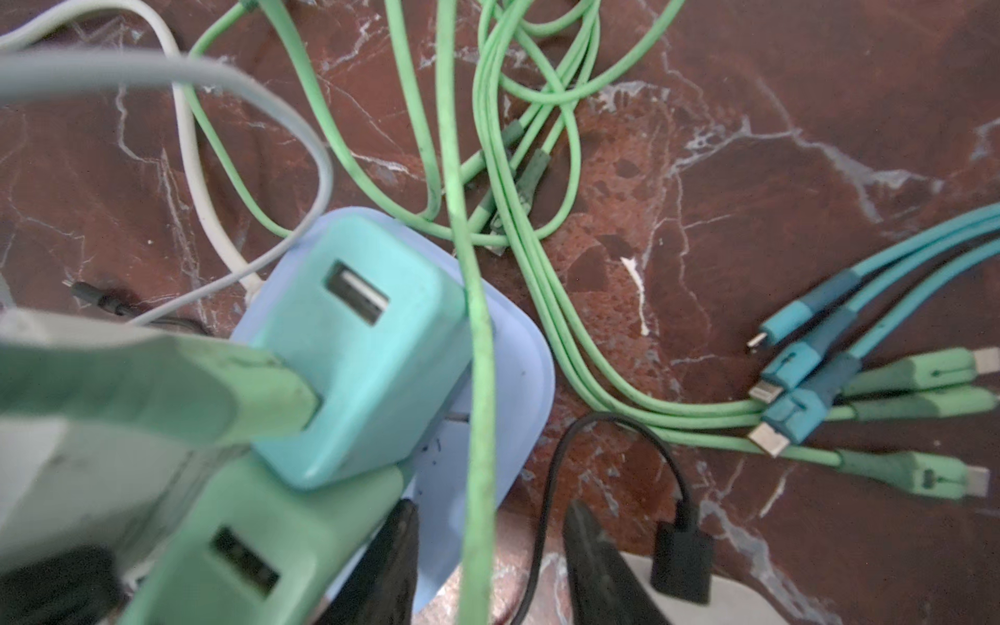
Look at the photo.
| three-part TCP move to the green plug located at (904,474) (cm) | right: 12.2, then up: 0.3, then forward: 0.9 |
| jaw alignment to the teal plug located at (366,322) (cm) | left: 1.9, then up: 6.0 |
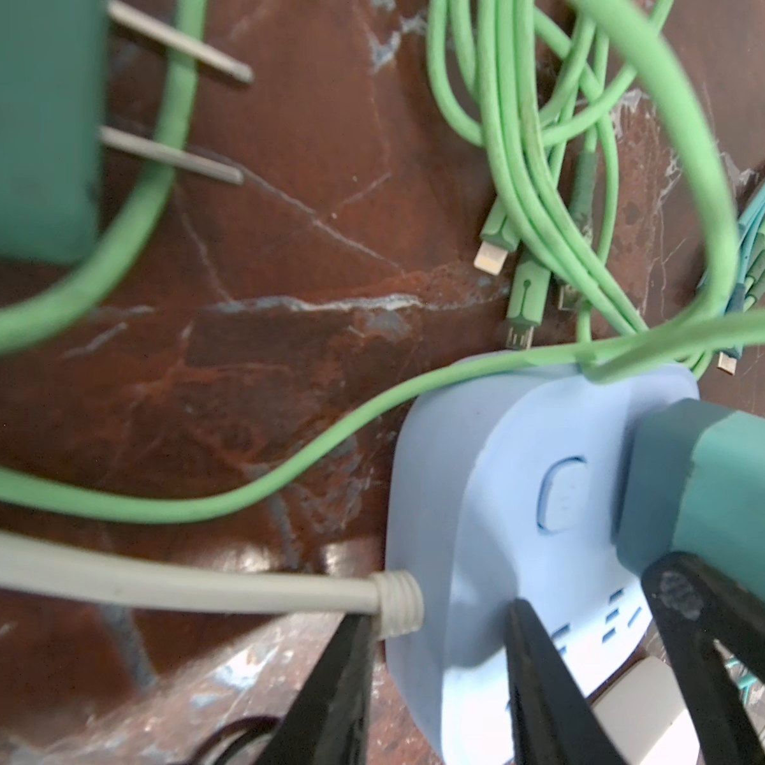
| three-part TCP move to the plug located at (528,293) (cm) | right: 2.4, then up: 5.7, then forward: 4.6 |
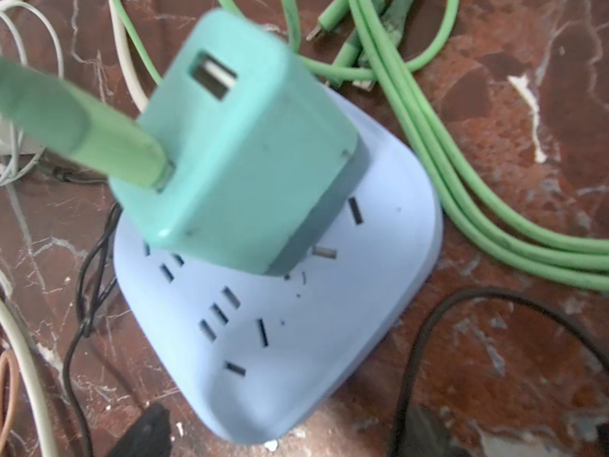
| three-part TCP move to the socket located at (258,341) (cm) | left: 0.6, then up: 1.1, then forward: 1.4 |
